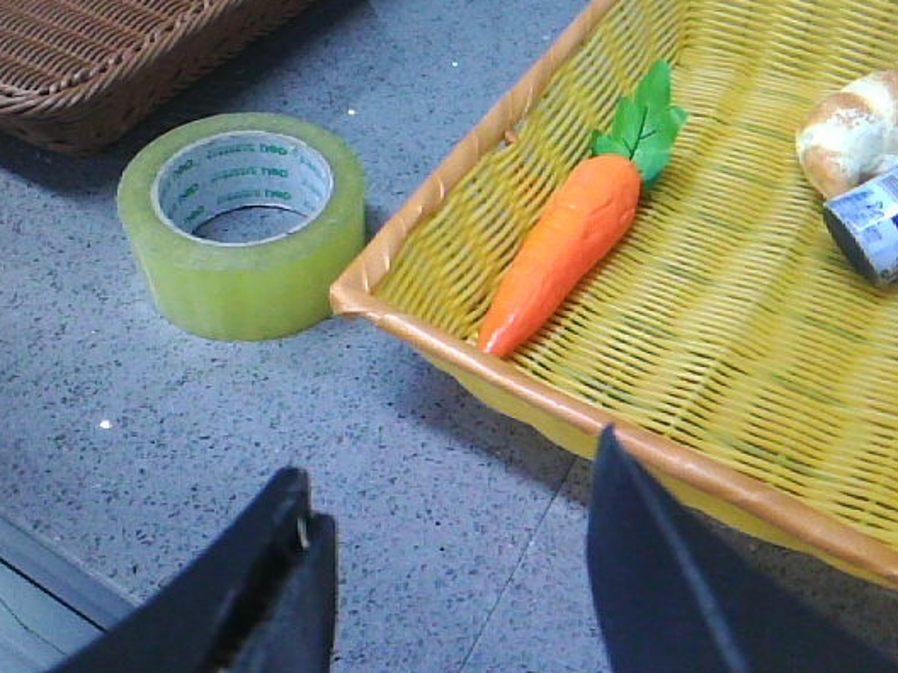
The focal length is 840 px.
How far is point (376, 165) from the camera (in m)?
0.477
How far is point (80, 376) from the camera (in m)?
0.370
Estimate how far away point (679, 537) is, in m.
0.088
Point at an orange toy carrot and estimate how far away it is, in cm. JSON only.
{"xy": [587, 216], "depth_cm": 39.0}
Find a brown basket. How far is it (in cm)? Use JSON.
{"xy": [55, 21], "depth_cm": 53.5}
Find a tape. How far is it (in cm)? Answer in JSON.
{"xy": [247, 289], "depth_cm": 36.2}
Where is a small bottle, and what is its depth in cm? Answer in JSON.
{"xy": [890, 221], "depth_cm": 38.5}
